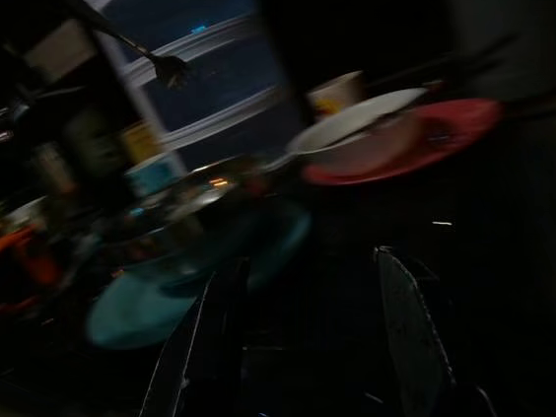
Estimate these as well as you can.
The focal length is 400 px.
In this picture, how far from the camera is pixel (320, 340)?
Pixel (320, 340) is at a depth of 226 mm.
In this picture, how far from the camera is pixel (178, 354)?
Pixel (178, 354) is at a depth of 71 mm.
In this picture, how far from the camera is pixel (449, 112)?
Pixel (449, 112) is at a depth of 441 mm.
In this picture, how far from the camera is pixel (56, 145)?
Pixel (56, 145) is at a depth of 721 mm.
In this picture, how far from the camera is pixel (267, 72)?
Pixel (267, 72) is at a depth of 604 mm.
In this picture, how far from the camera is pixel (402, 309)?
Pixel (402, 309) is at a depth of 90 mm.
